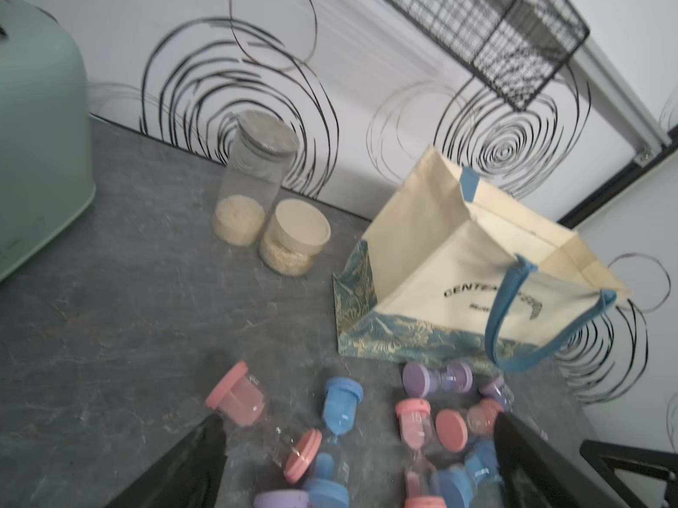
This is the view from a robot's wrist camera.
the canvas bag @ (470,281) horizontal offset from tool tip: Right by 12 cm.
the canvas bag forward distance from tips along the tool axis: 20 cm.
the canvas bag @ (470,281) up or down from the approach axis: Down.
